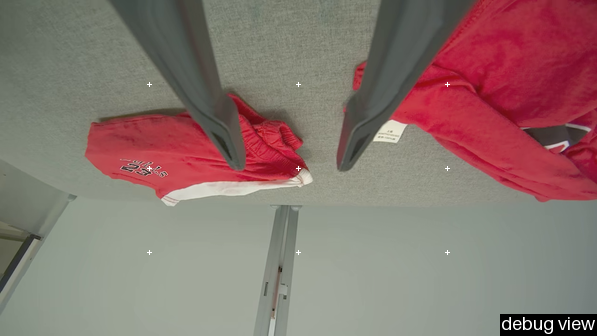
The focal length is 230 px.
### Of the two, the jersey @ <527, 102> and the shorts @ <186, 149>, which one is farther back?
shorts

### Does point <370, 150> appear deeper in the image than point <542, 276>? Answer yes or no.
No.

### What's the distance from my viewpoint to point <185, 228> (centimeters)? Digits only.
77.9

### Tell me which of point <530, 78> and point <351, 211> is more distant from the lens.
point <351, 211>

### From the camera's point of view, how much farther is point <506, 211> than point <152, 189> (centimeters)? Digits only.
19.3

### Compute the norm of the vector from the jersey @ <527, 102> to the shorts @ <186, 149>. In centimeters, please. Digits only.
29.6

